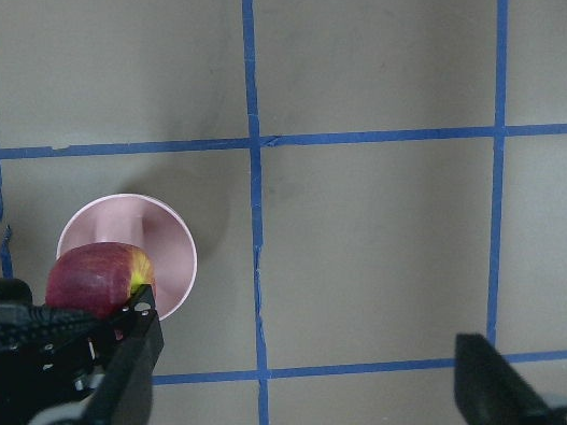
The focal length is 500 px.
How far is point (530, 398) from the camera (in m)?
0.112
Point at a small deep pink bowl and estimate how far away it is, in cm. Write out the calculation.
Location: (135, 220)
Edge pixels: (78, 210), (194, 280)
Size in the image = √((194 − 78)² + (280 − 210)²) = 135 px
Real size ≈ 11.6 cm
Distance = focal length × real size / size in the image = 500 × 11.6 / 135 = 43.0 cm
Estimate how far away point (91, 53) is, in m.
0.450
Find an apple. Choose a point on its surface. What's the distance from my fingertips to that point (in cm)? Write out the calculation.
Where the fingertips would meet: at (299, 348), depth ≈ 16.0 cm
Apple: at (94, 279), depth ≈ 33.3 cm
Forward = object depth − fingertip depth = 33.3 − 16.0 = 17.3 cm
Right of the fingertips ≈ -12.4 cm
Down from the fingertips ≈ 1.6 cm
Total distance = √(forward² + right² + down²) = √(17.3² + (-12.4)² + 1.6²) = 21.3 cm
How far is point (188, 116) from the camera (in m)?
0.462
